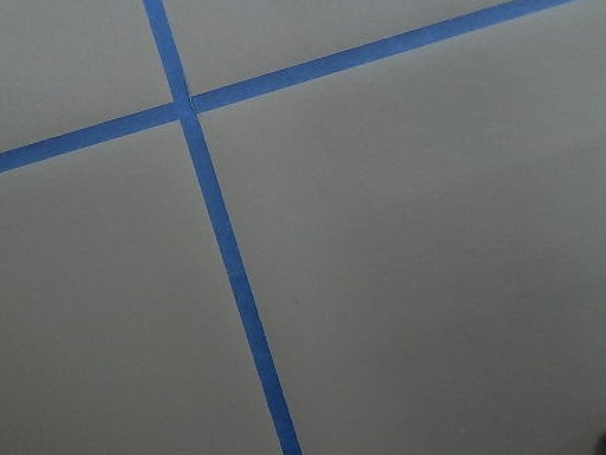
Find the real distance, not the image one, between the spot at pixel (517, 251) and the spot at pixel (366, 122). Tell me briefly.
About 0.110 m.

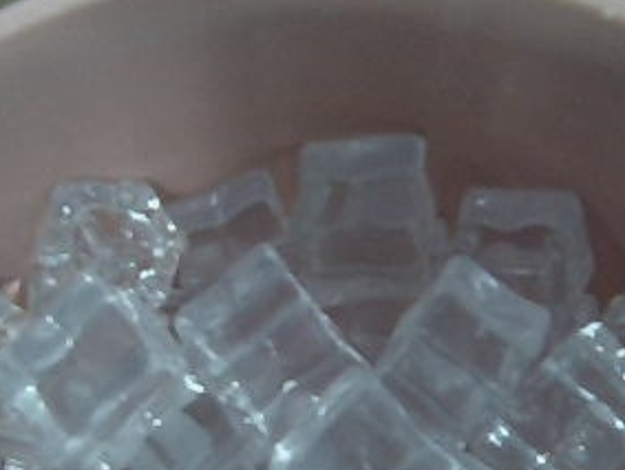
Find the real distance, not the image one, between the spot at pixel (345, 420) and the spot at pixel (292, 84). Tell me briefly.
About 0.055 m.

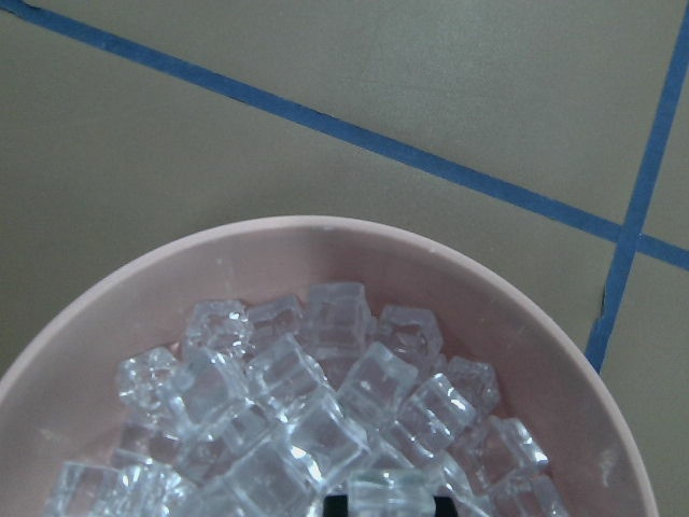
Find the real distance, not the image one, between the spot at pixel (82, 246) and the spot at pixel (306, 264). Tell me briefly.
About 0.134 m.

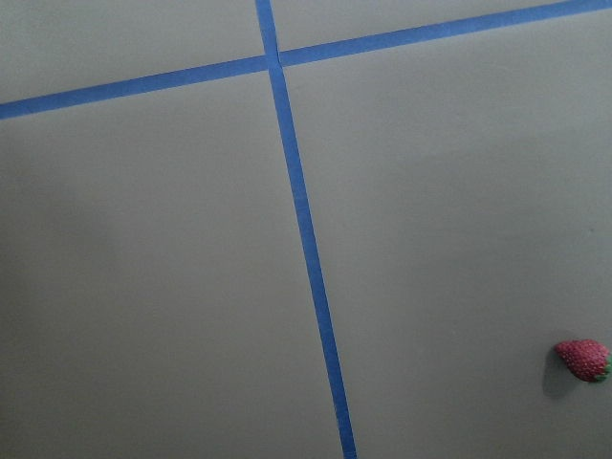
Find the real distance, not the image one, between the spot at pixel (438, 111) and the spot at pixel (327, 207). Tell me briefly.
About 0.102 m.

